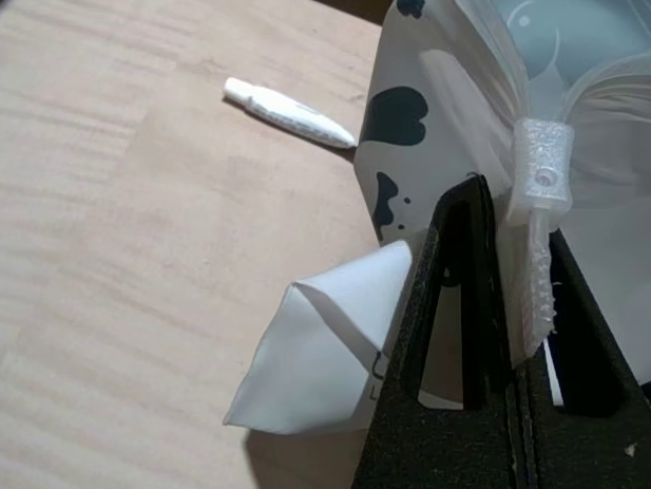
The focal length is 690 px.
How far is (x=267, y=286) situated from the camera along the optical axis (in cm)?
28.7

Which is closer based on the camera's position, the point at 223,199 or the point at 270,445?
the point at 270,445

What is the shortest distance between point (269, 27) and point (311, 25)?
26mm

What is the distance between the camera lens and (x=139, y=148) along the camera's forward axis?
1.027 ft

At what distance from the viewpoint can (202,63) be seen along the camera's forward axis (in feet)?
1.159

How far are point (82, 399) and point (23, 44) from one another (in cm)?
17.5

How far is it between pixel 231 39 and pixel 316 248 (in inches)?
5.30

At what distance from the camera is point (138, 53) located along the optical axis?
0.346 m

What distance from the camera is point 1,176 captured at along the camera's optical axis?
288 millimetres

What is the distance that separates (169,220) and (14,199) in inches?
2.24

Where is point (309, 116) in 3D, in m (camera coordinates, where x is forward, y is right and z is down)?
(0.336, -0.006, -0.062)

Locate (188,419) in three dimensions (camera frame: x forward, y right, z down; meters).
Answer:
(0.249, -0.046, 0.060)

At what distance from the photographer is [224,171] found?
317 millimetres

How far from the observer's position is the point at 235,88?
337 millimetres

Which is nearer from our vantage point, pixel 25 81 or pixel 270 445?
pixel 270 445

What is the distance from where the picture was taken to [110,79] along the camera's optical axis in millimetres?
332

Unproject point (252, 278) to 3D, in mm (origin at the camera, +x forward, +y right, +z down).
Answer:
(288, -28, 14)

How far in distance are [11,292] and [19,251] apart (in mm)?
17

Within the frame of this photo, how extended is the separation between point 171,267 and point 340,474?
10.3 centimetres

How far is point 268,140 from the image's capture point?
1.097 ft
